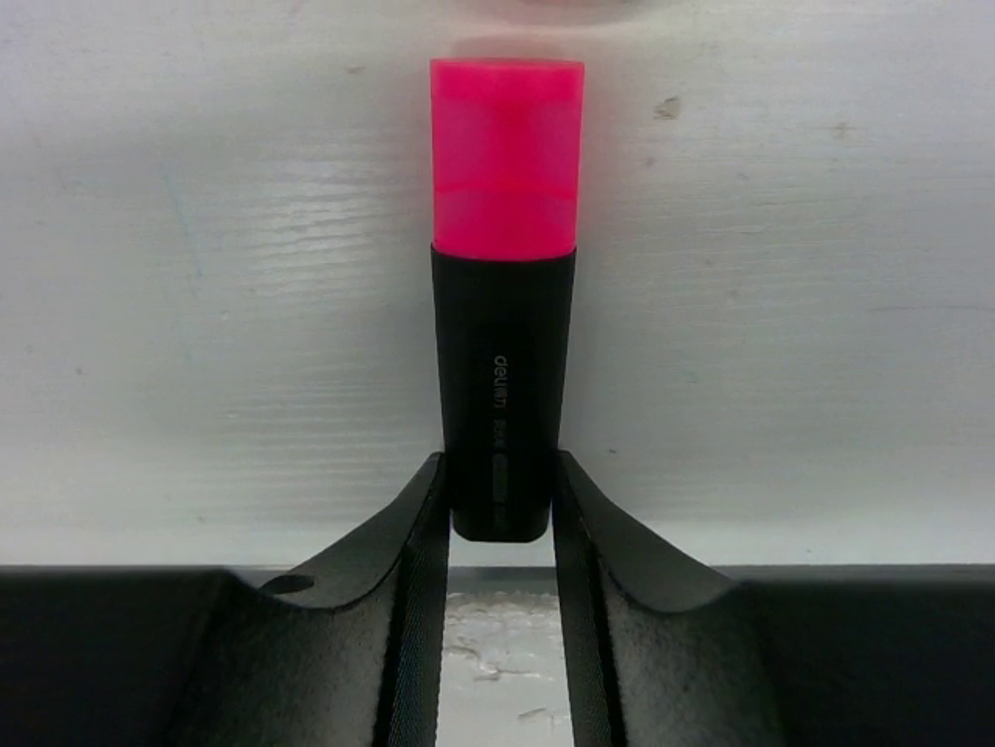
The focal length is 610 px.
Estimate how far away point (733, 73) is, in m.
0.108
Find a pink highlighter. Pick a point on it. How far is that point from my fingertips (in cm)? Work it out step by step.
Where the fingertips would meet: at (504, 456), depth ≈ 14.9 cm
Pink highlighter: at (506, 115), depth ≈ 9.7 cm
Ahead = object depth - fingertip depth = 9.7 - 14.9 = -5.2 cm
Right of the fingertips ≈ 0.1 cm
Down from the fingertips ≈ -6.1 cm
Distance = √(ahead² + right² + down²) = √((-5.2)² + 0.1² + (-6.1)²) = 8.0 cm
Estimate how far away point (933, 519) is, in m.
0.153
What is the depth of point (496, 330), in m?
0.115
